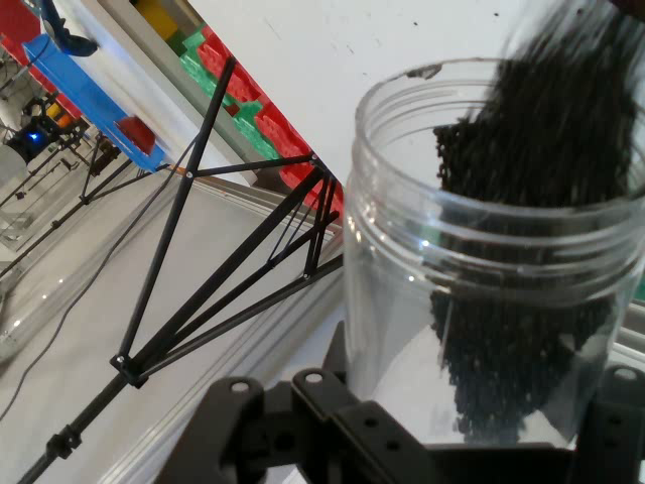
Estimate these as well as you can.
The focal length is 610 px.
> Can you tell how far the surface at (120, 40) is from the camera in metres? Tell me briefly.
That's 1.21 m.
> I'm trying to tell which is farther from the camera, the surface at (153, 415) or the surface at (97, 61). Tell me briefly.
The surface at (97, 61) sits farther back.
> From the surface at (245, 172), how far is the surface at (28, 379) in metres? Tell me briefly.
It comes to 1.63 m.
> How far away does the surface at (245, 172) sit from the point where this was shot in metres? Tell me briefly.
Somewhere near 1.33 m.
